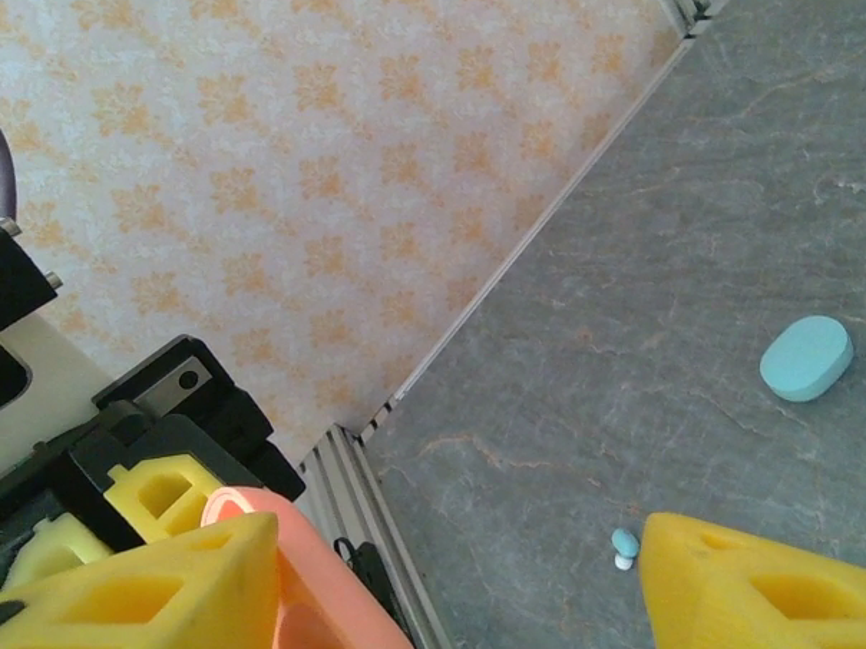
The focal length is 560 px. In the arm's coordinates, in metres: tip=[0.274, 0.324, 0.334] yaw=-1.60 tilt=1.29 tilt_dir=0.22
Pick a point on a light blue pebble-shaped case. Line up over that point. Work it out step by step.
Light blue pebble-shaped case: at (806, 357)
Spot straight below the gripper: below the image
Offset right in the image ≈ 0.047 m
Offset up in the image ≈ 0.196 m
Image right, in the arm's axes = (cos(yaw), sin(yaw)) = (cos(-1.60), sin(-1.60)) = (-0.029, -1.000)
Image up, in the arm's axes = (-sin(yaw), cos(yaw)) = (1.000, -0.029)
Move = offset right × image right + offset up × image up = 0.047 × (-0.029, -1.000) + 0.196 × (1.000, -0.029) = (0.195, -0.053) m
Target = tip + move = (0.274, 0.324) + (0.195, -0.053) = (0.469, 0.271) m
Length of the move = √(0.195² + (-0.053)²) = 0.202 m
Lined up before moving (within 0.02 m)? 0.202 ≥ 0.02, so no
